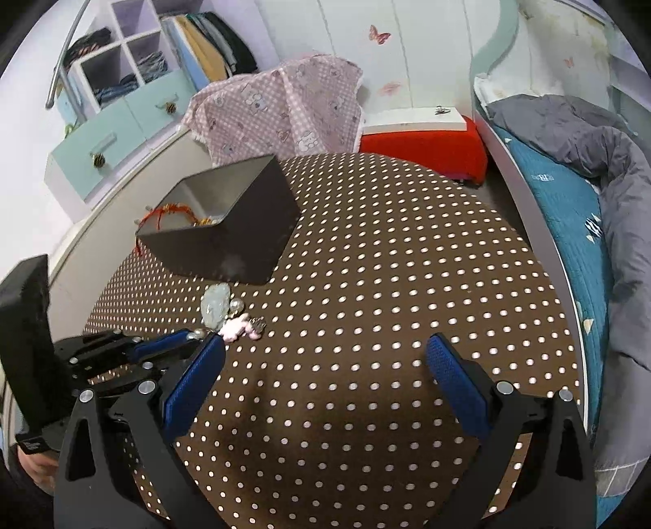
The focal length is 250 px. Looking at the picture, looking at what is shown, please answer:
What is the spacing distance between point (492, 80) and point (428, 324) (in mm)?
1522

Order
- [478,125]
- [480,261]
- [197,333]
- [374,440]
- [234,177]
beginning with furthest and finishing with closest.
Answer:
1. [478,125]
2. [234,177]
3. [197,333]
4. [480,261]
5. [374,440]

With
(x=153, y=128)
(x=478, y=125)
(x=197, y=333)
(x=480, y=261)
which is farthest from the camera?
(x=478, y=125)

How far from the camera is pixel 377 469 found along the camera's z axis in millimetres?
94

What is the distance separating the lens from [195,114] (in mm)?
816

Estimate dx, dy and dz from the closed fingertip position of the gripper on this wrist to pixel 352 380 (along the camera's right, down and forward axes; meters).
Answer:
(0.015, 0.029, 0.002)

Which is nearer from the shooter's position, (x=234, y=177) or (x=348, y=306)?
(x=348, y=306)

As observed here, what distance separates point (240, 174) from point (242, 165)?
0.46 inches

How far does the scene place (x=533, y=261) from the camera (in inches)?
5.46

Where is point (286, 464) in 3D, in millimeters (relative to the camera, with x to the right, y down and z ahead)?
(-21, 110, 106)

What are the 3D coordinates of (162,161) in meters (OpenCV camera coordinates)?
(-0.606, -0.390, 0.744)

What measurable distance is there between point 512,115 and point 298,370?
1.248 metres

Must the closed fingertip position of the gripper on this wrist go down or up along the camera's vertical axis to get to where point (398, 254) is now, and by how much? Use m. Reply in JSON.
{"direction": "up", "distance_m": 0.045}

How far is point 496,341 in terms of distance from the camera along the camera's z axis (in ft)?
0.387

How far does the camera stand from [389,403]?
11.7cm

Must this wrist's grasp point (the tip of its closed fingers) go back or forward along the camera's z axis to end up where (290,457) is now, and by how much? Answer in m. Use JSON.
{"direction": "back", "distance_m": 0.020}

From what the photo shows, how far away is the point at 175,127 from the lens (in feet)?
2.759

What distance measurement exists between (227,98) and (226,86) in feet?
0.525

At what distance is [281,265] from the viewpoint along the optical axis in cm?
20.6

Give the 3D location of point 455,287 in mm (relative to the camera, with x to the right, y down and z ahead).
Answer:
(86, 14, 149)

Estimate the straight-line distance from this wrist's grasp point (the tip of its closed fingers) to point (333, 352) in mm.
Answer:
24

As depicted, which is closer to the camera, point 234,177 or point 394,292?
point 394,292

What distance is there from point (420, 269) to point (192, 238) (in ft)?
0.550

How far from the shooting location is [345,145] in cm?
110.8

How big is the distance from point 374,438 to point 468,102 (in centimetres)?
164.9

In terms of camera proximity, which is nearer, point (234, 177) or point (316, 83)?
point (234, 177)

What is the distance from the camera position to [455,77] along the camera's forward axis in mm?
982
